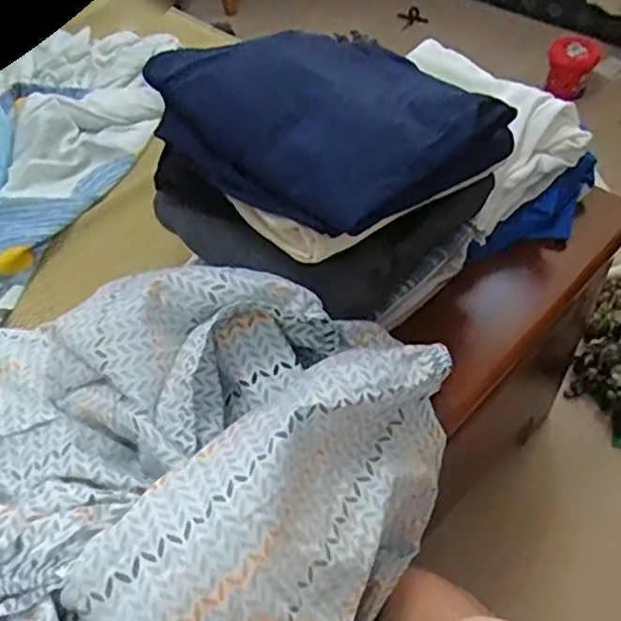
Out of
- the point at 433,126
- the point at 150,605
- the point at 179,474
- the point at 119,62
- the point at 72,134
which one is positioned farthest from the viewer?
the point at 119,62

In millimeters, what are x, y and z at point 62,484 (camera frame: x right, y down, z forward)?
(-202, 142, 530)

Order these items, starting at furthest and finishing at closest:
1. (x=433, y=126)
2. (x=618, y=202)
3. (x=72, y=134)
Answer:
(x=72, y=134) → (x=618, y=202) → (x=433, y=126)

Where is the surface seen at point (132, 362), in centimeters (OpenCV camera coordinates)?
(-15.1, 4.4, 55.3)

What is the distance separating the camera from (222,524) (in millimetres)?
464

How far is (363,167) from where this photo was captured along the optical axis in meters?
0.538

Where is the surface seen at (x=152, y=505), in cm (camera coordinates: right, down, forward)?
(-11.9, 14.7, 48.9)

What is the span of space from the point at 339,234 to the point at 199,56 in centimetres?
22.4

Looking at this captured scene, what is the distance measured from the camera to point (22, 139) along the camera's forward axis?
3.055 feet

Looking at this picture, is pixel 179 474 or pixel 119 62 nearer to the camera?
pixel 179 474

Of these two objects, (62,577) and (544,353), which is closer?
(62,577)

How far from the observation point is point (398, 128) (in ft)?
1.814

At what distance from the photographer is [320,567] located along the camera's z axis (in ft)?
1.653

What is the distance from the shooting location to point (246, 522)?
461 mm

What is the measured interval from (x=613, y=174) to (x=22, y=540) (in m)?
1.905

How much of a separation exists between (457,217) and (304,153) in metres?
0.227

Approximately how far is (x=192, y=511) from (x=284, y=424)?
0.093 meters

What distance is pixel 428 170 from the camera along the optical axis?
566 millimetres

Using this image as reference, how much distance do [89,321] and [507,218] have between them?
49.6 centimetres

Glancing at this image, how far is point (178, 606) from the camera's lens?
0.448 m

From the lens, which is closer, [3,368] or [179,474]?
[179,474]

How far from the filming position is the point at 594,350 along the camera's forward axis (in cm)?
121.4

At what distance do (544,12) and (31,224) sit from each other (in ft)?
5.193
